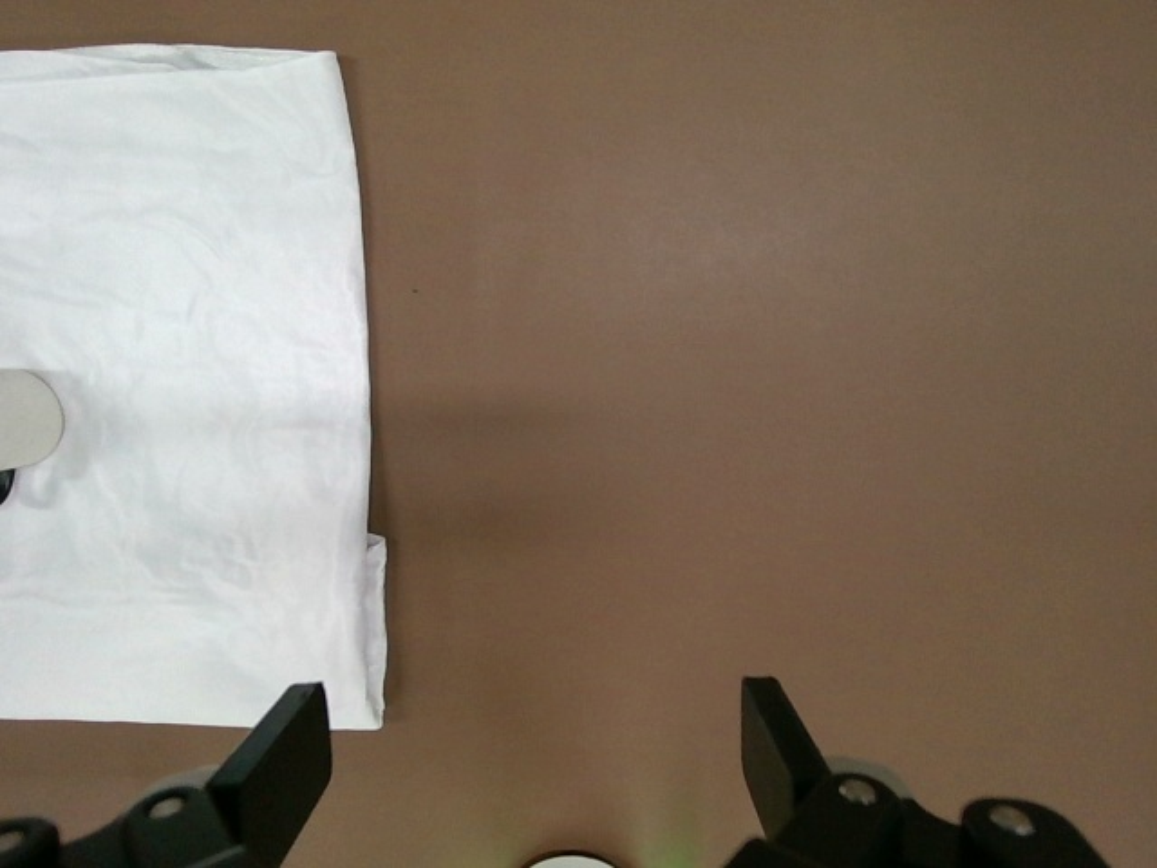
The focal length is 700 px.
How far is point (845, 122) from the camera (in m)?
0.571
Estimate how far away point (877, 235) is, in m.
0.586
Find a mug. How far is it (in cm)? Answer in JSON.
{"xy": [22, 422], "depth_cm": 56.7}
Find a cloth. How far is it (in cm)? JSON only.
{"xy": [199, 362], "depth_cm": 61.2}
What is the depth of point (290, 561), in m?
0.635
